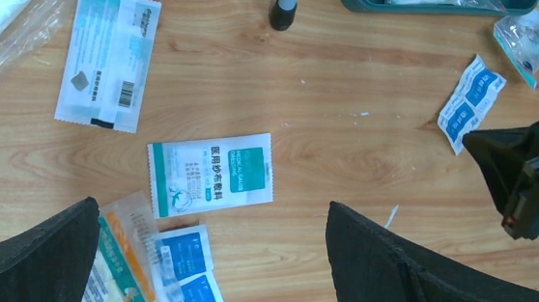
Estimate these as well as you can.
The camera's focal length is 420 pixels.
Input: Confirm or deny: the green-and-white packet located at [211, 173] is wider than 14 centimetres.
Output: Nope.
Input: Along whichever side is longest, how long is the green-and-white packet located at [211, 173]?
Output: That's around 10.2 centimetres.
